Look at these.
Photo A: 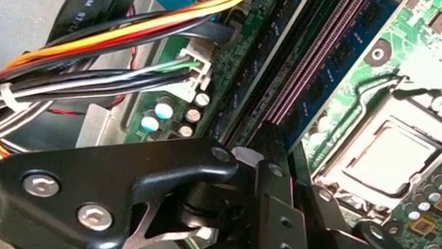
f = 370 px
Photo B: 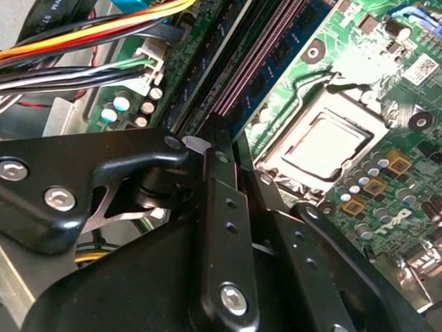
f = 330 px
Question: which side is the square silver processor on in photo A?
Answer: right

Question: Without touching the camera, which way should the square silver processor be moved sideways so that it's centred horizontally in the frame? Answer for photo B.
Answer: left

